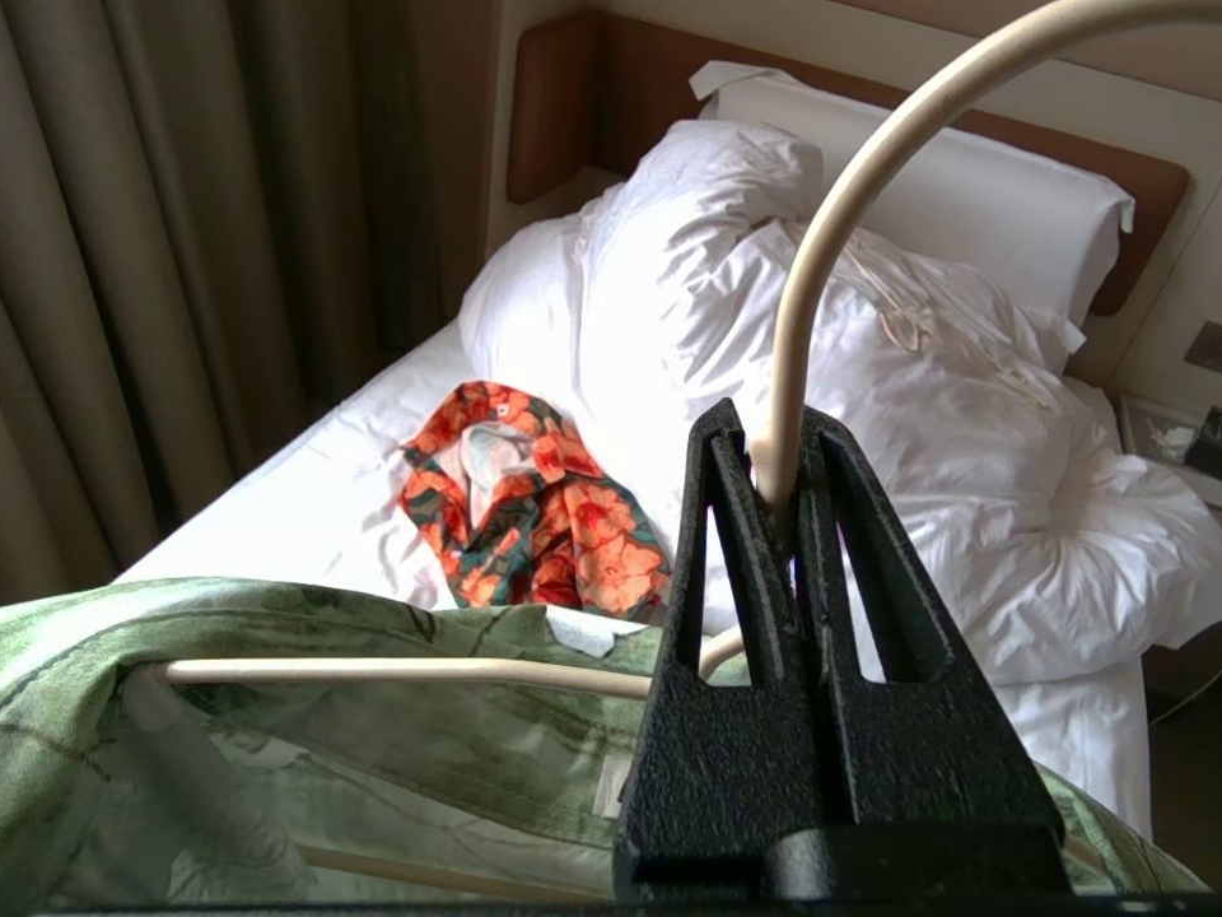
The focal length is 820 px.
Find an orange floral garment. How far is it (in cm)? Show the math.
Position in the image: (531, 510)
Edge pixels: (450, 591), (600, 467)
Size in the image = √((600 - 450)² + (591 - 467)²) = 195 px
Actual size ≈ 23.4 cm
Depth = focal length × actual size / size in the image = 820 × 23.4 / 195 = 98.4 cm
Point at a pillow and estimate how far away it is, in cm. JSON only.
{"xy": [976, 205], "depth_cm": 129.6}
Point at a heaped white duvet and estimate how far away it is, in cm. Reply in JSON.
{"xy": [913, 420], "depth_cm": 94.5}
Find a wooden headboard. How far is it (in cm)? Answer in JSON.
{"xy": [556, 102], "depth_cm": 148.1}
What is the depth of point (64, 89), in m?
1.28
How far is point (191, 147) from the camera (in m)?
1.53
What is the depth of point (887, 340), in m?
0.95
